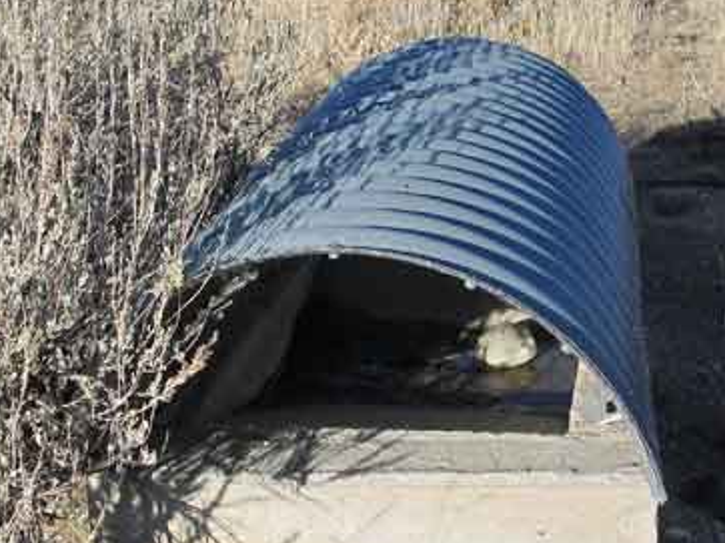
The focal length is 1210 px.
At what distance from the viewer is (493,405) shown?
5.97m

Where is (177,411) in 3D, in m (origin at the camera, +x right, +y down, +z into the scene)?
(-0.76, 0.58, 5.05)

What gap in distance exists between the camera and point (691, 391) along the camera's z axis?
20.3ft

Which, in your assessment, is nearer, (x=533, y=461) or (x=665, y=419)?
(x=533, y=461)

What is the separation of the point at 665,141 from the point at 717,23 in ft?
10.8

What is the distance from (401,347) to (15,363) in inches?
119

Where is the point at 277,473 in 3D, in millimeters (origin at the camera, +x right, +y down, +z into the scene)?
(-308, 735, 4436)

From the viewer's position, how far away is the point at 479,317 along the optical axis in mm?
6894

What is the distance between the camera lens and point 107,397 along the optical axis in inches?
173

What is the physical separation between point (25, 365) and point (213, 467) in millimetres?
838

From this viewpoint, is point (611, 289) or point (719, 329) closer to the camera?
point (611, 289)

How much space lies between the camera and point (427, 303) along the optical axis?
7.12 m

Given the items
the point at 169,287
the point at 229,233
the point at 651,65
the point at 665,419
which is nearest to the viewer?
the point at 169,287

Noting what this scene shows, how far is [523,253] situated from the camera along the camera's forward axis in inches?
168

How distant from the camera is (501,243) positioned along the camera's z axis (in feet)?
14.0

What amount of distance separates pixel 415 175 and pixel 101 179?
4.14ft

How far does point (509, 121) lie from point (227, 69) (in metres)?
2.00

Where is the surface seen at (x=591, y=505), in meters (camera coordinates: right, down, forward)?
(0.79, 0.81, 4.14)

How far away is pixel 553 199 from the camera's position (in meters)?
5.01

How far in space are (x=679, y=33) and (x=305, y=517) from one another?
8880mm

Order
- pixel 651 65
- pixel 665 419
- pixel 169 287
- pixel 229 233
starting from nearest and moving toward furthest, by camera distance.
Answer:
1. pixel 169 287
2. pixel 229 233
3. pixel 665 419
4. pixel 651 65

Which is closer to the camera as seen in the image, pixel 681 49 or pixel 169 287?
pixel 169 287

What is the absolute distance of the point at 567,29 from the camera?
11.3 meters
